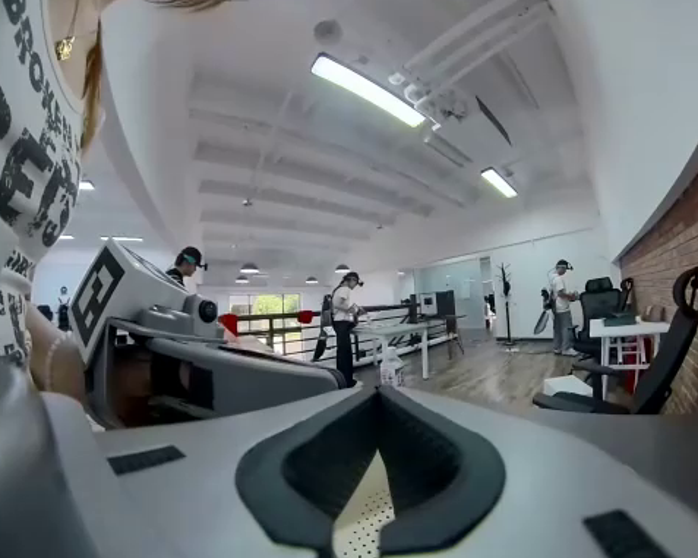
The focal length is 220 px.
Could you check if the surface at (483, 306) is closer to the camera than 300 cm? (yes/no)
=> no
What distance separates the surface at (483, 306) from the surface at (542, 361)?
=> about 223.7 cm
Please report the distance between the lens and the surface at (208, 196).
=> about 452.9 cm
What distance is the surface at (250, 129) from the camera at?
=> about 255.6 cm
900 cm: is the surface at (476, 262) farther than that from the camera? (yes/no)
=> no
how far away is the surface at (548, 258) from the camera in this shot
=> about 337.0 cm
